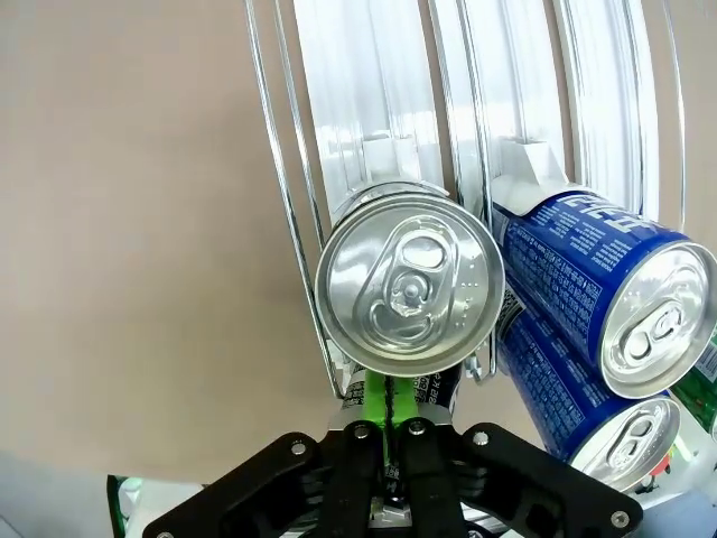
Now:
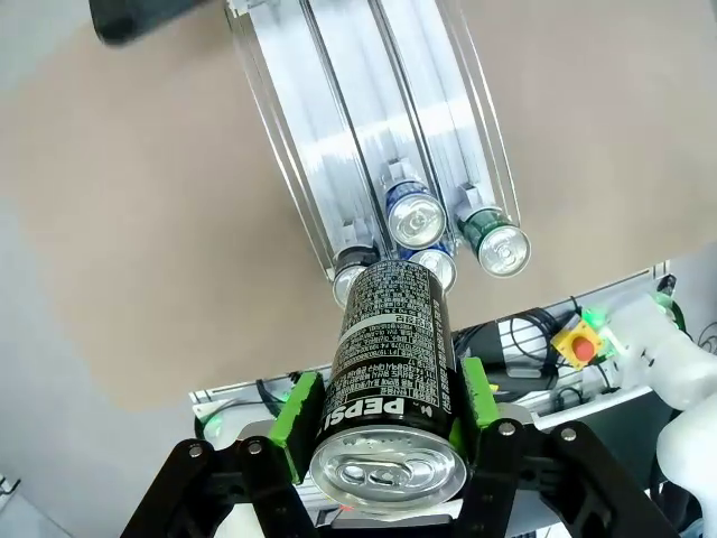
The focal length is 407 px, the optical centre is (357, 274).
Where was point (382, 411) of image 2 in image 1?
moved
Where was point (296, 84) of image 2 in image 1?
out of view
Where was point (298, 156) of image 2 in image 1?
[308, 93]
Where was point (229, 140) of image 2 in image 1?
[167, 45]
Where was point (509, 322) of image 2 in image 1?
hidden
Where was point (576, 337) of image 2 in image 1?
hidden
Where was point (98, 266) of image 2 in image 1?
out of view
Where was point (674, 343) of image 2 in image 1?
out of view
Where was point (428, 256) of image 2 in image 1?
[649, 416]
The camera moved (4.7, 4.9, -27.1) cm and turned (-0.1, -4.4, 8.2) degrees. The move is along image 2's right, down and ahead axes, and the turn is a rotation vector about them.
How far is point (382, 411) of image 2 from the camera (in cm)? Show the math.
Same point in image 1: it moved, so can't triangulate
Depth by eye ≈ 11.3 cm
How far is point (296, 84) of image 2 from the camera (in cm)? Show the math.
Same point in image 1: out of view, so can't triangulate
Depth by eye ≈ 43.7 cm
